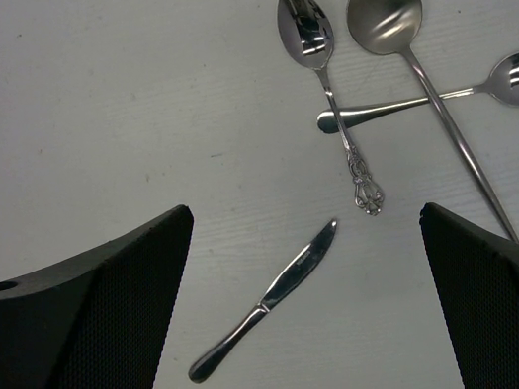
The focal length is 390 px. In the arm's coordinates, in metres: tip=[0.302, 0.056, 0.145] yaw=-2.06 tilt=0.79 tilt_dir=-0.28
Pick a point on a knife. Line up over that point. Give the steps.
Knife: pixel (297, 271)
Where the gripper would land: (347, 162)
Error right in the picture ≈ -0.038 m
Error up in the picture ≈ -0.085 m
Picture right, in the arm's axes = (cos(yaw), sin(yaw)) = (cos(-2.06), sin(-2.06)) = (-0.470, -0.883)
Picture up, in the arm's axes = (-sin(yaw), cos(yaw)) = (0.883, -0.470)
Move = error right · picture right + error up · picture up = -0.038 · (-0.470, -0.883) + (-0.085) · (0.883, -0.470) = (-0.057, 0.074) m
New position = tip + move = (0.302, 0.056) + (-0.057, 0.074) = (0.245, 0.130) m
Distance to move = √((-0.057)² + 0.074²) = 0.093 m
Lined up before moving (within 0.02 m)? 0.093 ≥ 0.02, so no
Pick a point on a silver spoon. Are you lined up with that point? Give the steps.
Silver spoon: pixel (385, 8)
Where the gripper would land: (347, 162)
Error right in the picture ≈ 0.025 m
Error up in the picture ≈ 0.100 m
Picture right, in the arm's axes = (cos(yaw), sin(yaw)) = (cos(-2.06), sin(-2.06)) = (-0.470, -0.883)
Picture up, in the arm's axes = (-sin(yaw), cos(yaw)) = (0.883, -0.470)
Move = error right · picture right + error up · picture up = 0.025 · (-0.470, -0.883) + 0.100 · (0.883, -0.470) = (0.077, -0.069) m
New position = tip + move = (0.302, 0.056) + (0.077, -0.069) = (0.379, -0.013) m
Distance to move = √(0.077² + (-0.069)²) = 0.103 m
Lined up (within 0.02 m)? 0.103 ≥ 0.02, so no
